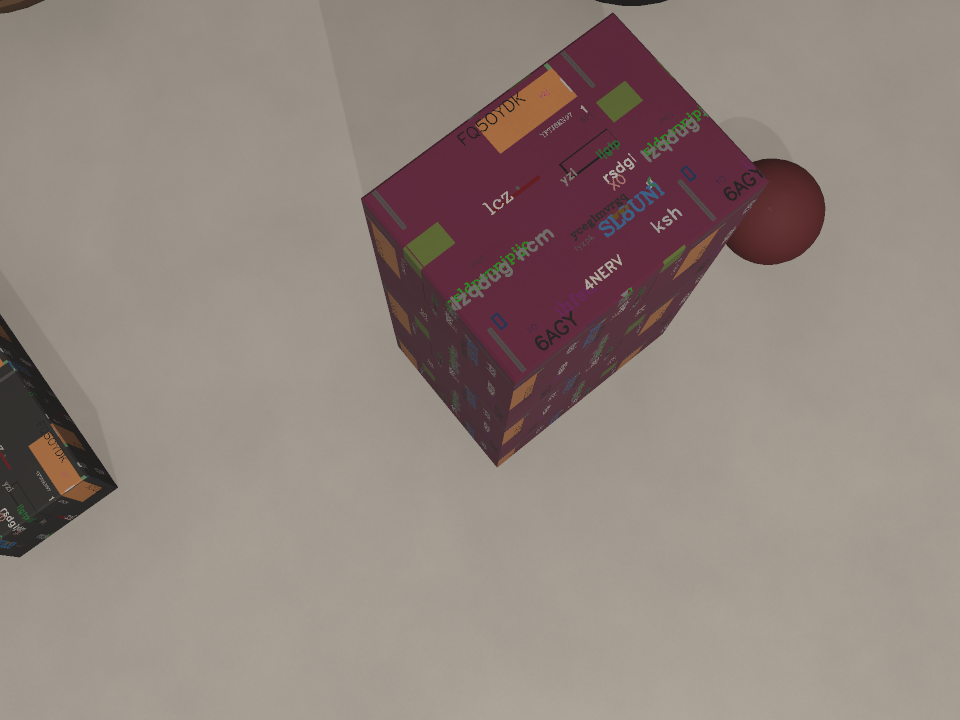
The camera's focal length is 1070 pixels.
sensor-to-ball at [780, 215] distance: 0.412 meters
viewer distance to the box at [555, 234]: 0.281 meters
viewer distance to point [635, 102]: 0.290 meters
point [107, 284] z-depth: 0.445 meters
